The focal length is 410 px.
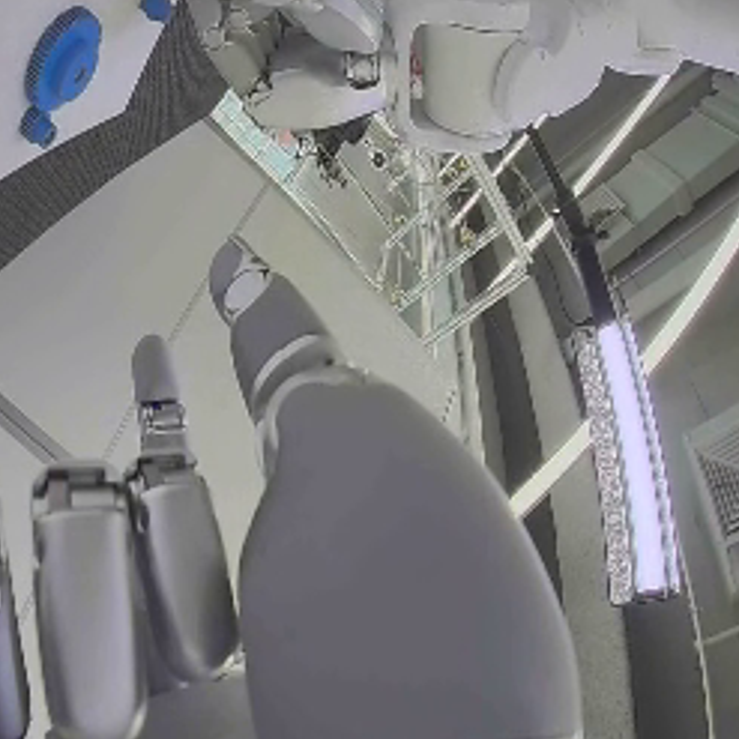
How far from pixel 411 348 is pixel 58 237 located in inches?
48.70

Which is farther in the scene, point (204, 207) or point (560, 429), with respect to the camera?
point (560, 429)

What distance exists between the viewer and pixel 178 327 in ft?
4.157

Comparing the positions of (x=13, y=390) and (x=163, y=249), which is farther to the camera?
(x=163, y=249)

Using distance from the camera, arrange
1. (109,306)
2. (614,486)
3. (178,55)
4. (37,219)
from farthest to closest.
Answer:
(109,306) → (614,486) → (178,55) → (37,219)

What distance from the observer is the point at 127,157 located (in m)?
0.478

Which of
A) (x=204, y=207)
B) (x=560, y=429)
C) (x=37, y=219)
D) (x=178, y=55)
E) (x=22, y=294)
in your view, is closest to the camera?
(x=37, y=219)

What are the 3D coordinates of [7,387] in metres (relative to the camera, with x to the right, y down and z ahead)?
(-0.864, 0.006, 0.720)

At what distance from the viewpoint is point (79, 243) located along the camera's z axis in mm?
918

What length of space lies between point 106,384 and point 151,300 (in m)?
0.268

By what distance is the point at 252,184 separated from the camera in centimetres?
147.5

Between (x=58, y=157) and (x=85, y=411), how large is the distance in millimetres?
865

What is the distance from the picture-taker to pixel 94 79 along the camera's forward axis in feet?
0.841

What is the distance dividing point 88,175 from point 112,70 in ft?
0.506

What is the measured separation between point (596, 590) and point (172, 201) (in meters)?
2.574

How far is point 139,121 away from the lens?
0.427m

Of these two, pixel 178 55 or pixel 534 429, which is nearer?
pixel 178 55

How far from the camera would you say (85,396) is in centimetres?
94.0

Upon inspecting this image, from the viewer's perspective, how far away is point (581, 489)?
2.381 meters

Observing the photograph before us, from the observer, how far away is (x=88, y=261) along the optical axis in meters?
0.946

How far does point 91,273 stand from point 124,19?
3.059 feet

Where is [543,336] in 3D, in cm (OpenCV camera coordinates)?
(130.8, -21.7, 300.7)

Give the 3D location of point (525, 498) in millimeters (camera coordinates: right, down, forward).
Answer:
(692, 421, 1711)
